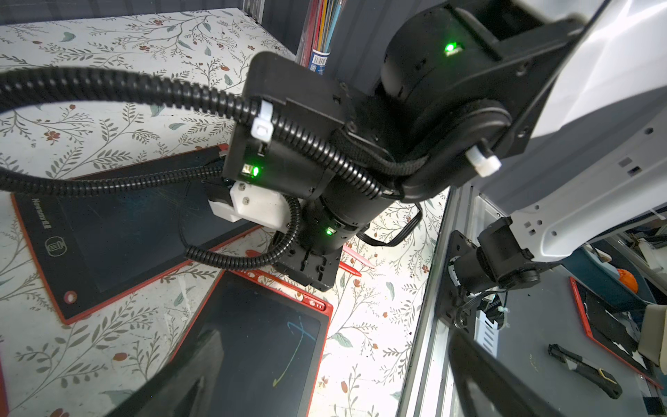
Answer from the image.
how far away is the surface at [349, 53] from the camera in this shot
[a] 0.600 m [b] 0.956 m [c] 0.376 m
[a]

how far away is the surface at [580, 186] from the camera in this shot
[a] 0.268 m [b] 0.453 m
[a]

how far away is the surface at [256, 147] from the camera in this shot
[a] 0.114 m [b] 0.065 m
[a]

